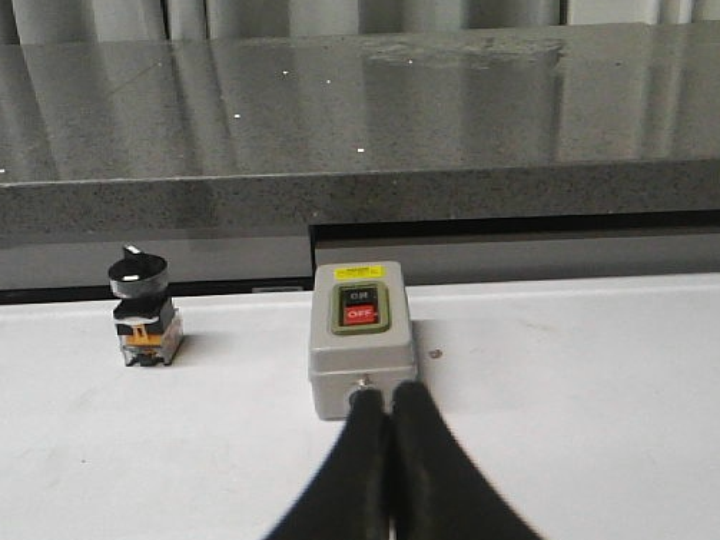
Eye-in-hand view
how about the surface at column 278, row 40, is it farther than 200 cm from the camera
No.

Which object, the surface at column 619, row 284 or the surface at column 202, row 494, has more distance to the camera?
Probably the surface at column 619, row 284.

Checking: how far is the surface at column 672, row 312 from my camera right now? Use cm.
Roughly 48.6 cm.

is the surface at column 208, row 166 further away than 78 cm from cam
No.

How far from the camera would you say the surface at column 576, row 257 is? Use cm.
53.5 cm.

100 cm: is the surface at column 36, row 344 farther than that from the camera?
No.

